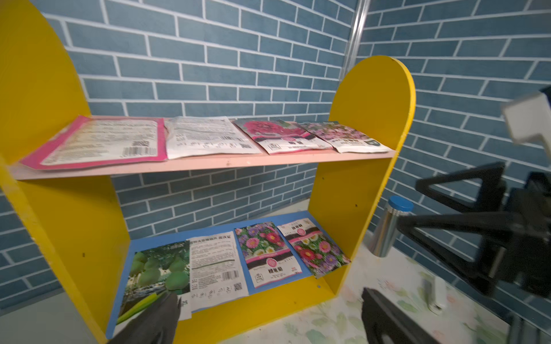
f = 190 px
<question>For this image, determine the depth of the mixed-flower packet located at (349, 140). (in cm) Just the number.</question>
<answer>33.0</answer>
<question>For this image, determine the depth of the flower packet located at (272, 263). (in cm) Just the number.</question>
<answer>43.5</answer>
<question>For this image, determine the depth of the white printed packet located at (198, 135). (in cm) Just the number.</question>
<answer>26.7</answer>
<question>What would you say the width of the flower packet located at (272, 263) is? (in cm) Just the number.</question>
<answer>10.9</answer>
